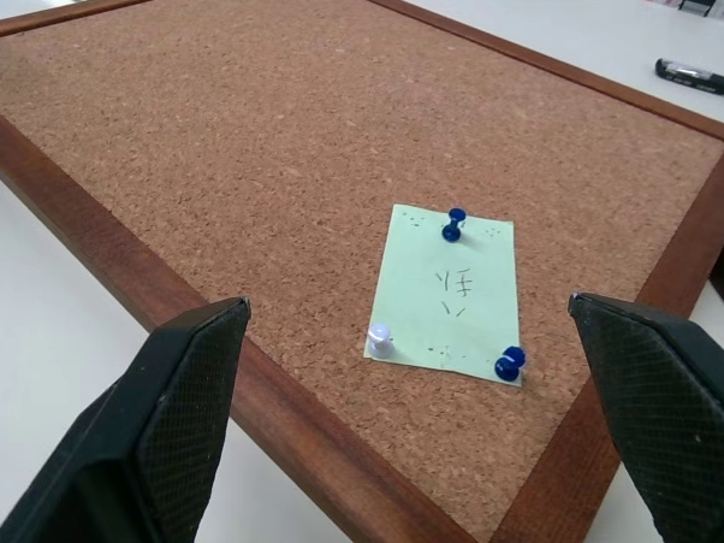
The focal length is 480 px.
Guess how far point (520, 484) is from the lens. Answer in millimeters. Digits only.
127
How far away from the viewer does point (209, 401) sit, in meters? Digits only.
0.082
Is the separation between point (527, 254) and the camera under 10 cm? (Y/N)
N.
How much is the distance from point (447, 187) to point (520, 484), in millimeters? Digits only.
125
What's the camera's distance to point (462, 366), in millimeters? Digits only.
148
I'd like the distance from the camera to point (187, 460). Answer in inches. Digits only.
2.8
